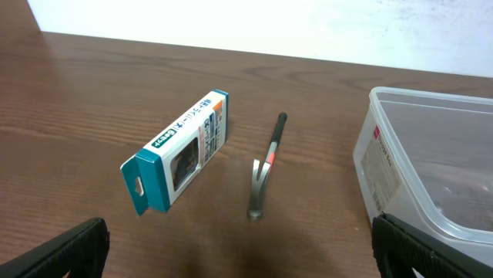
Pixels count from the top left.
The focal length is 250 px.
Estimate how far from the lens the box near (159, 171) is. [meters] 0.224 meters
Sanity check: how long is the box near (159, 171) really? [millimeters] 142 millimeters
